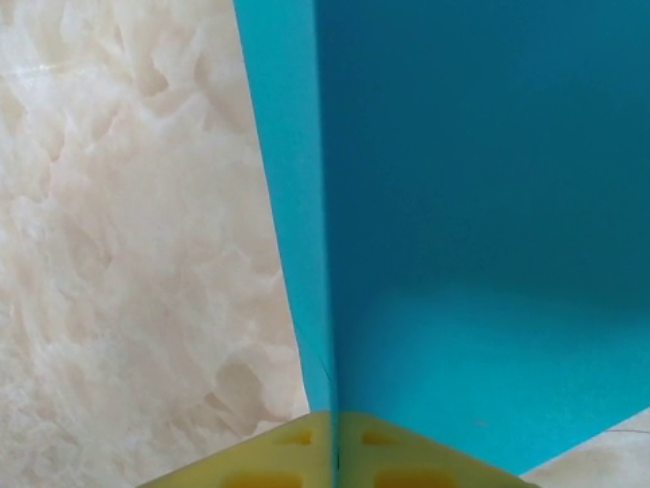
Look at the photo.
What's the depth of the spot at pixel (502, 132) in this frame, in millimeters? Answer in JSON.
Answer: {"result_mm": 91}
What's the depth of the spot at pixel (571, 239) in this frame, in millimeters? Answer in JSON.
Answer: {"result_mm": 91}
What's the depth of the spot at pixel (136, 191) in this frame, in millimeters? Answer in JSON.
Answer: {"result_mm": 177}
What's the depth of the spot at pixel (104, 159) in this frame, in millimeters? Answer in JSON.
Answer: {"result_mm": 182}
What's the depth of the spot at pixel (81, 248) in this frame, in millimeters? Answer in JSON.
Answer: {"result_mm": 219}
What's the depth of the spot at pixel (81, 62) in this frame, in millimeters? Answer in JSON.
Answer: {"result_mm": 169}
